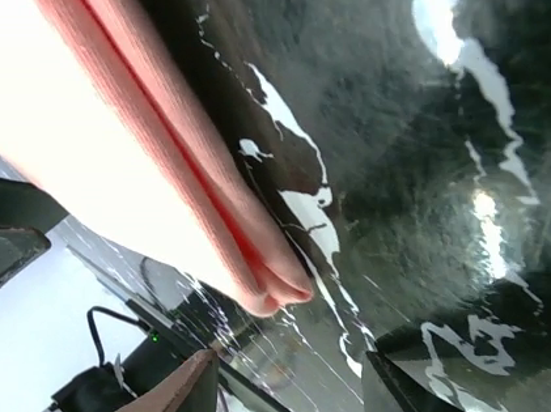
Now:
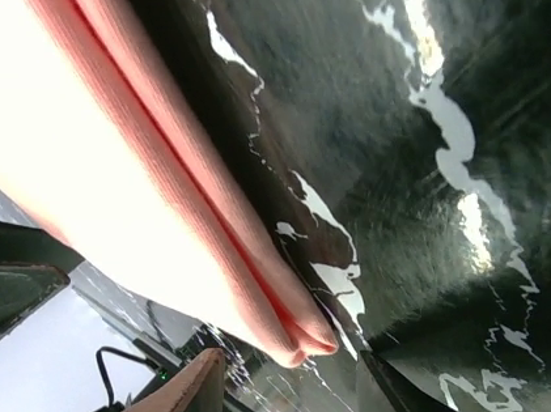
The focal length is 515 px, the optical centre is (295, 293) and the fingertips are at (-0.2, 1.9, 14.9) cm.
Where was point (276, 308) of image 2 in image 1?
[242, 245]
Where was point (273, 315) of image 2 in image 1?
[239, 255]
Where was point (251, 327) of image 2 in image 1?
[223, 273]
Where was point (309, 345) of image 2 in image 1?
[280, 291]
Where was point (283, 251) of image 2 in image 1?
[249, 179]
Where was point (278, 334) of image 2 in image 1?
[245, 277]
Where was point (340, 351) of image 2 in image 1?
[316, 299]
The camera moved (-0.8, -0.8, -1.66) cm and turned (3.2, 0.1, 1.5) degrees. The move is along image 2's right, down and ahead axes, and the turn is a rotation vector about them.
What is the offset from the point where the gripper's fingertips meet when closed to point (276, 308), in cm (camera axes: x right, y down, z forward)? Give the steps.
Same point in image 1: (242, 245)
Lens distortion: small
Corrected for the turn = (242, 245) rotated by (-3.2, -0.1, -1.5) degrees = (240, 275)
Disparity in x = 240 − 276 = -36 px
Pixels from centre = 240 − 295 = -55 px
Depth = (focal length × move right − pixels from centre × move ahead) / disparity = (515 × (-0.8) − (-55) × (-1.66)) / (-36) = (-412 − 91.3) / (-36) = -503.3 / (-36) = 14.0 cm
Right of the camera = (x − centre x) × depth / focal length = (276 − 295) × 14.0 / 515 = -0.5 cm
Down from the camera = (y − centre y) × depth / focal length = (308 − 293) × 14.0 / 515 = 0.4 cm
From the fingertips = (right, down, depth) − fingertips = (-0.5, 0.4, 14.0) − (-0.2, 1.9, 14.9) = (-0.3, -1.5, -0.9) cm
Between the fingers? maybe
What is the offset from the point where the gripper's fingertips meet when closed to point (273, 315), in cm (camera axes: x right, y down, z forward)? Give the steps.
Same point in image 1: (239, 255)
Lens distortion: small
Corrected for the turn = (239, 255) rotated by (-3.2, -0.1, -1.5) degrees = (238, 285)
Disparity in x = 238 − 273 = -35 px
Pixels from centre = 238 − 295 = -57 px
Depth = (focal length × move right − pixels from centre × move ahead) / disparity = (515 × (-0.8) − (-57) × (-1.66)) / (-35) = (-412 − 94.62) / (-35) = -506.62 / (-35) = 14.5 cm
Right of the camera = (x − centre x) × depth / focal length = (273 − 295) × 14.5 / 515 = -0.6 cm
Down from the camera = (y − centre y) × depth / focal length = (315 − 293) × 14.5 / 515 = 0.6 cm
From the fingertips = (right, down, depth) − fingertips = (-0.6, 0.6, 14.5) − (-0.2, 1.9, 14.9) = (-0.4, -1.3, -0.4) cm
Between the fingers? maybe
